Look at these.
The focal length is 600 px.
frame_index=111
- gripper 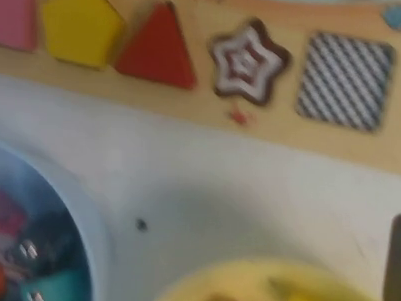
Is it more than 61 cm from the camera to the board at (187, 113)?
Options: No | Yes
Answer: No
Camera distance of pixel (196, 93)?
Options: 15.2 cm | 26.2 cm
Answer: 26.2 cm
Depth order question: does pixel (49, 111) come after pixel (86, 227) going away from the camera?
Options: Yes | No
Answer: Yes
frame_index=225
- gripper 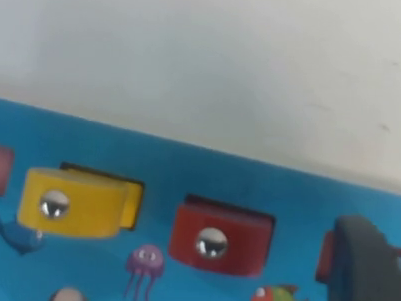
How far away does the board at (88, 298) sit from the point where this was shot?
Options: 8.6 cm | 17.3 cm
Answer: 17.3 cm
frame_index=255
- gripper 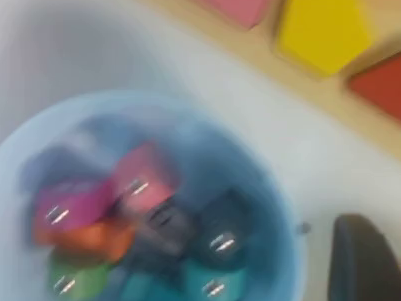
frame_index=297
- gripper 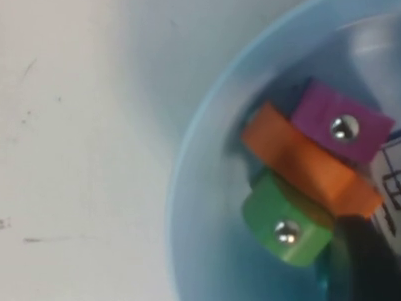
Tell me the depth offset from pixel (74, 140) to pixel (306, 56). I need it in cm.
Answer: -2.9 cm
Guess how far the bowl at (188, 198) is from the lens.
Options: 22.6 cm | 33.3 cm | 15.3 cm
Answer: 15.3 cm
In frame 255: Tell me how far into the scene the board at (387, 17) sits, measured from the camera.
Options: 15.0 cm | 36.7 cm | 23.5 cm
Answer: 23.5 cm
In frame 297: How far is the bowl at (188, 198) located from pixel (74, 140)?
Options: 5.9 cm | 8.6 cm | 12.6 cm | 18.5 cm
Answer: 5.9 cm
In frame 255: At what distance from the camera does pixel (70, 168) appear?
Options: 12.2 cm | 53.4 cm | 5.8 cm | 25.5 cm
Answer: 25.5 cm
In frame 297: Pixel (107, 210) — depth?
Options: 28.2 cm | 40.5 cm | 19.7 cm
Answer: 19.7 cm
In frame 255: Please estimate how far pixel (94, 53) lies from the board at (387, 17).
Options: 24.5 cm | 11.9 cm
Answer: 11.9 cm
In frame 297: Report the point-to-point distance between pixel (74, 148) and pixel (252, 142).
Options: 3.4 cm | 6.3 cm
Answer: 6.3 cm
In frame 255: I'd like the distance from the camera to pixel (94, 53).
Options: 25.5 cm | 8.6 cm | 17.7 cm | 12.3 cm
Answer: 25.5 cm
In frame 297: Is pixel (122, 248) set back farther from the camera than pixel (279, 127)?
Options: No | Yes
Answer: Yes
